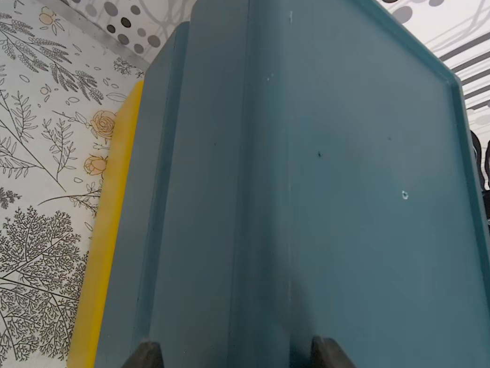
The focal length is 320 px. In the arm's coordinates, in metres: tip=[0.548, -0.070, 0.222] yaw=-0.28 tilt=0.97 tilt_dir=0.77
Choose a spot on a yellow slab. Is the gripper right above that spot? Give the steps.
Yellow slab: pixel (82, 339)
Where the gripper would land: (230, 351)
Gap right in the picture ~ -0.006 m
Gap up in the picture ~ -0.013 m (measured in the arm's xy plane; from this camera angle, the point appears above the landing spot)
Picture right, in the arm's axes = (cos(yaw), sin(yaw)) = (cos(-0.28), sin(-0.28)) = (0.961, -0.276)
Picture up, in the arm's axes = (-sin(yaw), cos(yaw)) = (0.276, 0.961)
Move = gap right * picture right + gap up * picture up = -0.006 * (0.961, -0.276) + (-0.013) * (0.276, 0.961) = (-0.009, -0.011) m
Target = tip + move = (0.548, -0.070) + (-0.009, -0.011) = (0.539, -0.081) m
Length of the move = sqrt((-0.009)**2 + (-0.011)**2) = 0.014 m
Lined up (within 0.02 m)? 0.014 < 0.02, so yes
